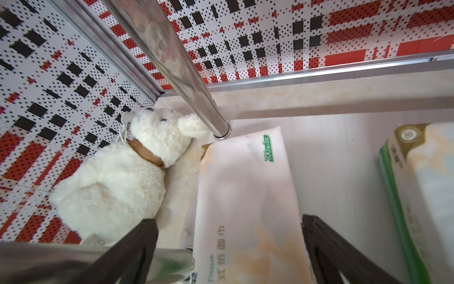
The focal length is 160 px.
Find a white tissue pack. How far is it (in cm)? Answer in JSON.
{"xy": [249, 246], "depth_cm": 10.9}
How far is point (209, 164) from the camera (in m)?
0.156
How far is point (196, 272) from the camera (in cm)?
11.5
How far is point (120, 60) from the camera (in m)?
0.433
